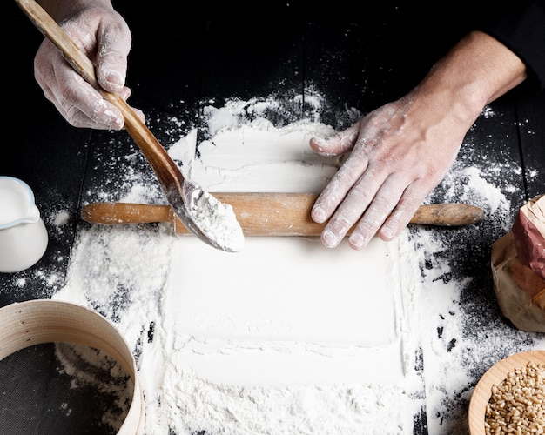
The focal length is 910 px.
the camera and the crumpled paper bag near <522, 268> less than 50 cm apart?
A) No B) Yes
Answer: A
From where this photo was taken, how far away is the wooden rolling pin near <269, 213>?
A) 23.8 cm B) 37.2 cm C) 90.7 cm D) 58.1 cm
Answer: C
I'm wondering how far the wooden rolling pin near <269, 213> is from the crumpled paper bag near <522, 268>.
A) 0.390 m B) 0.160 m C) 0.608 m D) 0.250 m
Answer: D
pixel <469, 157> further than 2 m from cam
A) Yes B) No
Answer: B
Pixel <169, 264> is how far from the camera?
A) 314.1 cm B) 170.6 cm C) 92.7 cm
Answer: C
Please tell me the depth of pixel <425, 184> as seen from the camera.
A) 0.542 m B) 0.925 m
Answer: B
